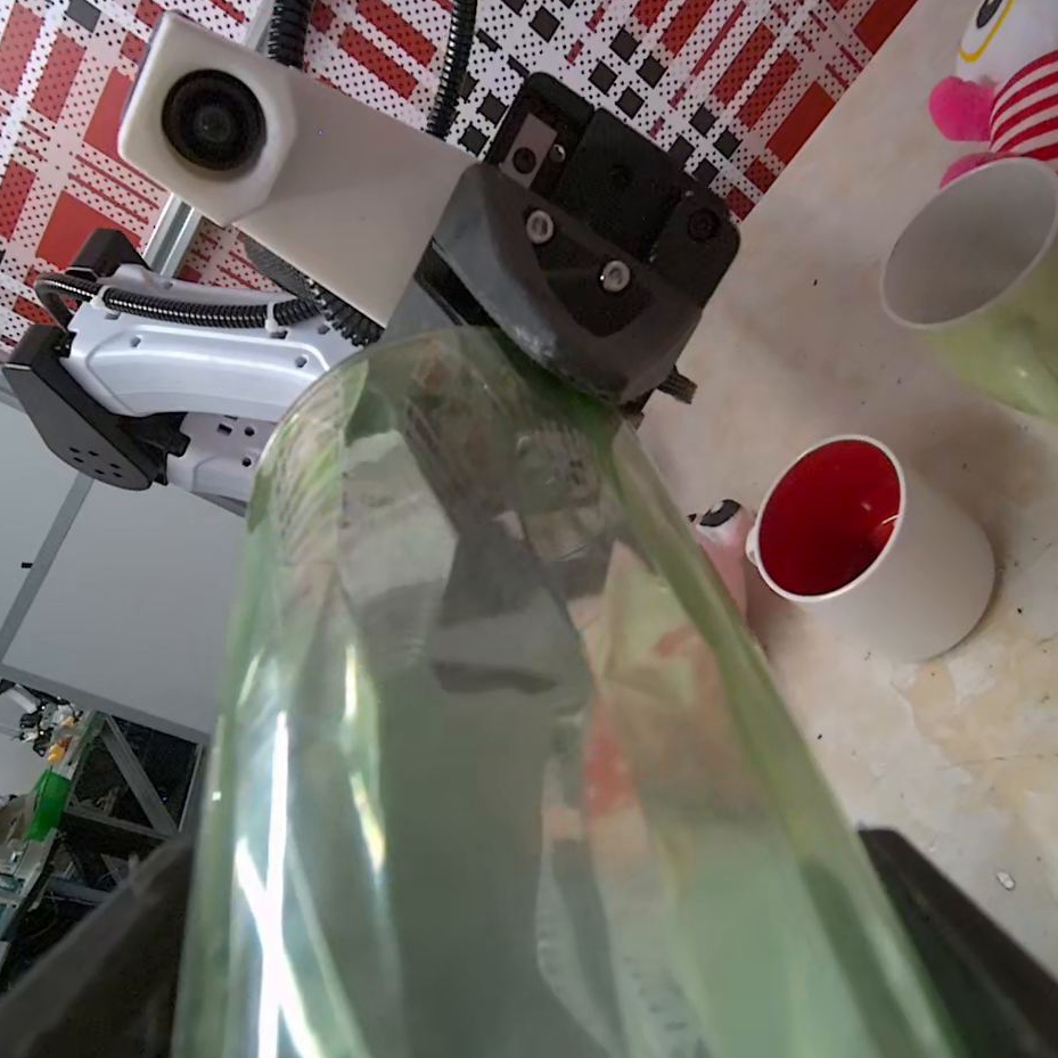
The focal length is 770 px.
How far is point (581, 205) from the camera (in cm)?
20.2
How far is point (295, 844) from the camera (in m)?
0.070
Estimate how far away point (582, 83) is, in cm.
70.4
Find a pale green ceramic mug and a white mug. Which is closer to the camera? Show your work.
Pale green ceramic mug: pixel (1041, 259), depth ≈ 31.0 cm
White mug: pixel (828, 510), depth ≈ 40.9 cm
Compare the depths: 31.0 < 40.9
Answer: pale green ceramic mug
